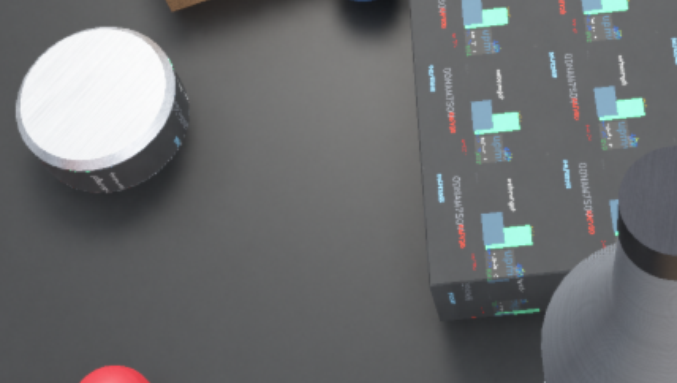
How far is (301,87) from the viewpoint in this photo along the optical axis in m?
0.701

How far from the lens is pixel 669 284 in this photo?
33.0cm

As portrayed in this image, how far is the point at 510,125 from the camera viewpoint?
0.613m

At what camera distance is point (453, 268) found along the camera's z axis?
588 millimetres

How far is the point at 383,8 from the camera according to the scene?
0.713 meters

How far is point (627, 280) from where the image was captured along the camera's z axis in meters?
0.346

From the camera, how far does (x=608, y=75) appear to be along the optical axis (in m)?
0.615

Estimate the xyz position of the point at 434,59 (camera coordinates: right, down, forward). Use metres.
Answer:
(0.047, -0.065, 0.636)

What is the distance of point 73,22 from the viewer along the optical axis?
0.744m

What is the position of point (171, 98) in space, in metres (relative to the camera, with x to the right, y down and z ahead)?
(-0.085, -0.048, 0.674)

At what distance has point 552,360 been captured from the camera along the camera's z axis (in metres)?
0.416
